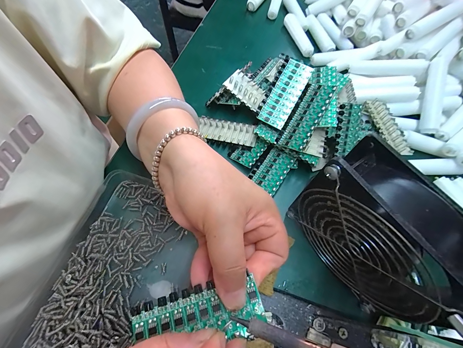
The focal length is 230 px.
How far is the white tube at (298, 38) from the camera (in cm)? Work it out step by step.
Endpoints: (286, 14), (310, 56)
Actual size ≈ 7.8 cm
Size in the image = √((310 - 286)² + (56 - 14)²) = 48 px
Depth = focal length × actual size / size in the image = 230 × 7.8 / 48 = 37.4 cm
